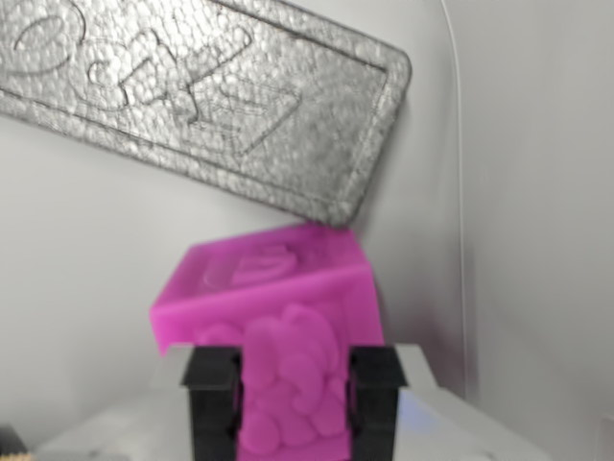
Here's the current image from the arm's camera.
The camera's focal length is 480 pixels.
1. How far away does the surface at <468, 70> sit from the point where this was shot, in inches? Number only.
5.3
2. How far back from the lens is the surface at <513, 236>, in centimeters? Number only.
12.5
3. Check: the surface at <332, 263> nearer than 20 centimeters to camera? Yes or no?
yes
